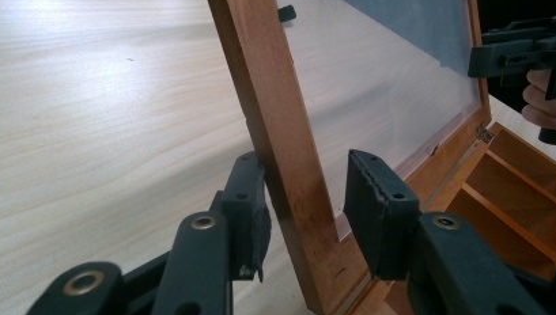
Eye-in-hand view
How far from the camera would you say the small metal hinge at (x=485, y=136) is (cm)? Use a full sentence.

The photo places the small metal hinge at (x=485, y=136) at a depth of 23.0 cm.

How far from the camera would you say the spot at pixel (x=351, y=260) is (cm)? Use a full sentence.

The photo places the spot at pixel (x=351, y=260) at a depth of 9.5 cm.

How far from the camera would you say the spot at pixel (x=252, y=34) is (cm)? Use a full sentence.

The photo places the spot at pixel (x=252, y=34) at a depth of 7.7 cm.

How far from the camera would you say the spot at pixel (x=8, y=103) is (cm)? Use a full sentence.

The photo places the spot at pixel (x=8, y=103) at a depth of 17.4 cm.

